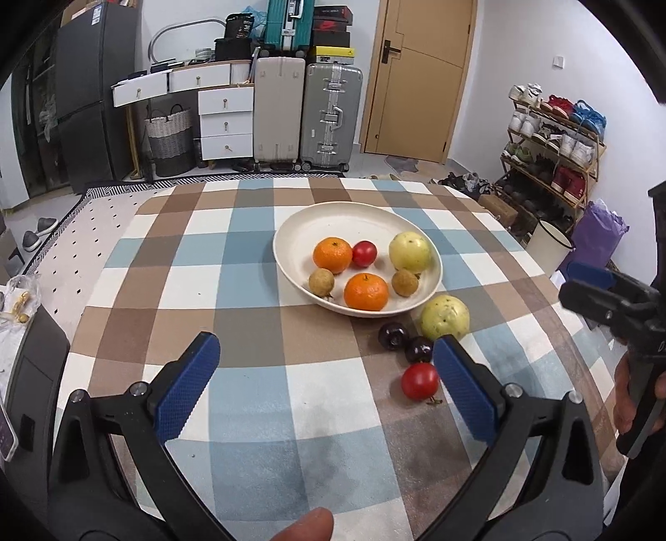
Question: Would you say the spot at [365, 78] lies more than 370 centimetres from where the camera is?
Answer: Nope.

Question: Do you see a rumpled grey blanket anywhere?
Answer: Nope.

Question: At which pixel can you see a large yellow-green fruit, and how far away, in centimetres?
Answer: [409, 252], 26.6 centimetres

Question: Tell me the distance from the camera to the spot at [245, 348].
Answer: Approximately 20.7 centimetres.

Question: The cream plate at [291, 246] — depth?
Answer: About 30.6 centimetres from the camera.

